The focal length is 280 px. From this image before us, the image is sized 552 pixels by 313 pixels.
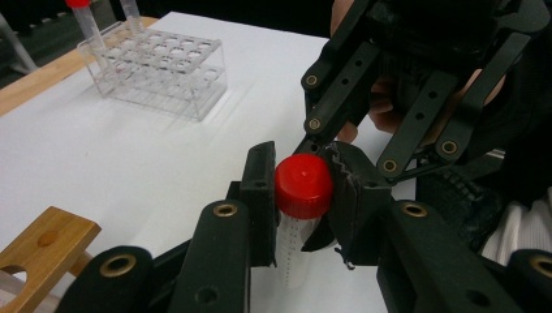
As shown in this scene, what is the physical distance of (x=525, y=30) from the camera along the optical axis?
0.11 m

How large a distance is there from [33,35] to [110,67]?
2087 millimetres

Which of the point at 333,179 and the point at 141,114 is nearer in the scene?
the point at 333,179

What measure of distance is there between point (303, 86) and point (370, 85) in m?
0.04

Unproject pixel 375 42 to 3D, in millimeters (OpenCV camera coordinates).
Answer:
(48, -56, 137)

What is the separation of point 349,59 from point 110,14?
8.139 ft

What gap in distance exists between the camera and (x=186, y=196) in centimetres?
28.3

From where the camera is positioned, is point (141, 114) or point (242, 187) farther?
point (141, 114)

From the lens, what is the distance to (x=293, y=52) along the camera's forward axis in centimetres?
48.4

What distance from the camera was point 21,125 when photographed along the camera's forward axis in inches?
13.64

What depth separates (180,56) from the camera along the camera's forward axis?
1.094 ft

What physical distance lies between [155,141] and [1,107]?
262mm

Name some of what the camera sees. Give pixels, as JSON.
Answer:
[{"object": "clear plastic tube", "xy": [296, 252]}]

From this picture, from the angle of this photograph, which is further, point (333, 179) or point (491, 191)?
point (491, 191)

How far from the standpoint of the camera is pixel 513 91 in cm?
18.8

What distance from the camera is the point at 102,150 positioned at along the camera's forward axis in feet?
1.06

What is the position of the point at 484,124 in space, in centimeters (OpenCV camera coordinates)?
(14.9, -2.3, 20.0)

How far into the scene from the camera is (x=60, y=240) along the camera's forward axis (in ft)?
0.52
